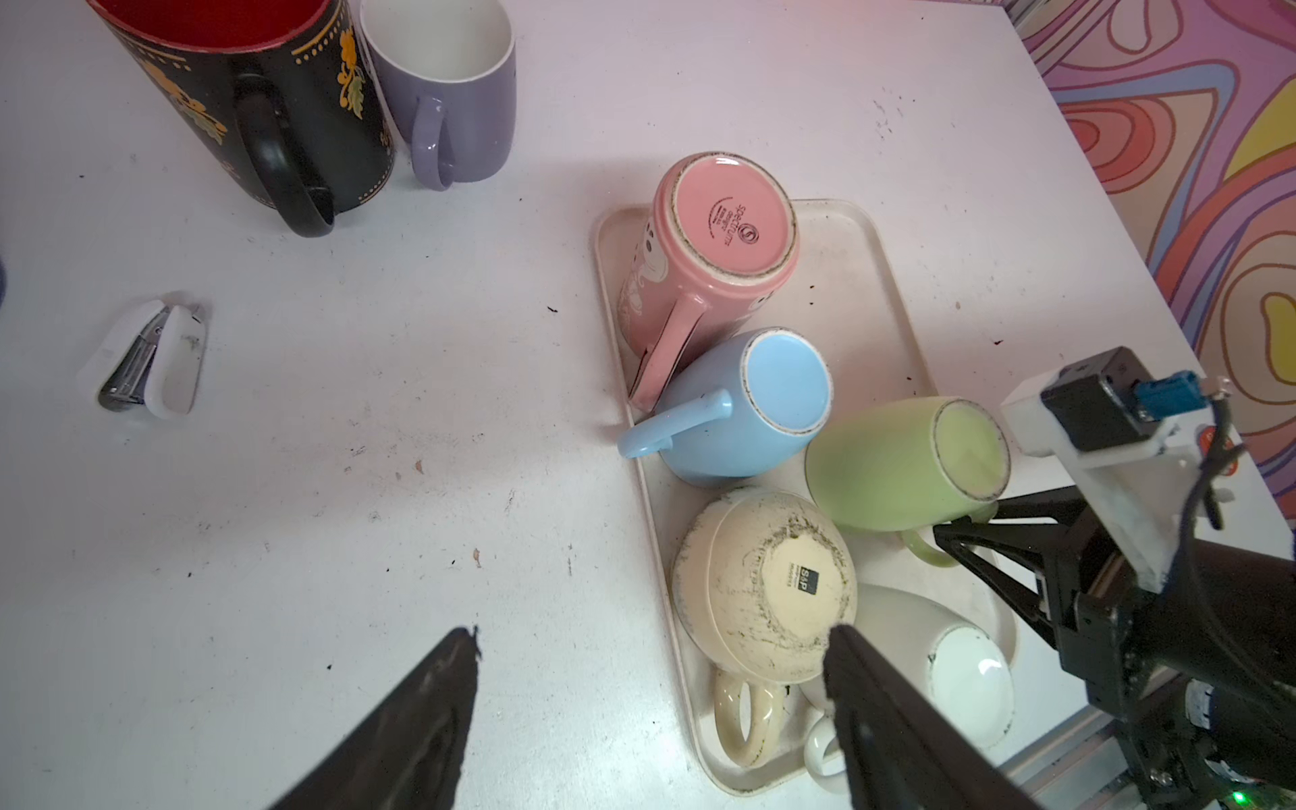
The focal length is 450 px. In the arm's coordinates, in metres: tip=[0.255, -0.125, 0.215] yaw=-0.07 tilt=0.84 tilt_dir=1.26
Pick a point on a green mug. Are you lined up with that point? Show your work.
Green mug: pixel (911, 465)
Going straight down, the gripper lands at: (562, 602)
Gap right in the image ~ 0.177 m
Gap up in the image ~ 0.068 m
Image right, in the arm's axes = (cos(yaw), sin(yaw)) = (cos(-0.07), sin(-0.07)) = (0.998, -0.070)
Image up, in the arm's axes = (-sin(yaw), cos(yaw)) = (0.070, 0.998)
Move = gap right * image right + gap up * image up = 0.177 * (0.998, -0.070) + 0.068 * (0.070, 0.998) = (0.181, 0.055) m
Goal = tip + move = (0.255, -0.125) + (0.181, 0.055) = (0.436, -0.070) m
Length of the move = sqrt(0.181**2 + 0.055**2) = 0.189 m
Lined up (within 0.02 m)? 0.189 >= 0.02, so no
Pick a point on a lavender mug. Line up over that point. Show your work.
Lavender mug: pixel (474, 94)
Going straight down, the gripper lands at: (562, 602)
Gap right in the image ~ -0.077 m
Gap up in the image ~ 0.270 m
Image right, in the arm's axes = (cos(yaw), sin(yaw)) = (cos(-0.07), sin(-0.07)) = (0.998, -0.070)
Image up, in the arm's axes = (-sin(yaw), cos(yaw)) = (0.070, 0.998)
Move = gap right * image right + gap up * image up = -0.077 * (0.998, -0.070) + 0.270 * (0.070, 0.998) = (-0.058, 0.275) m
Goal = tip + move = (0.255, -0.125) + (-0.058, 0.275) = (0.197, 0.150) m
Length of the move = sqrt((-0.058)**2 + 0.275**2) = 0.281 m
Lined up already (within 0.02 m)? 0.281 >= 0.02, so no
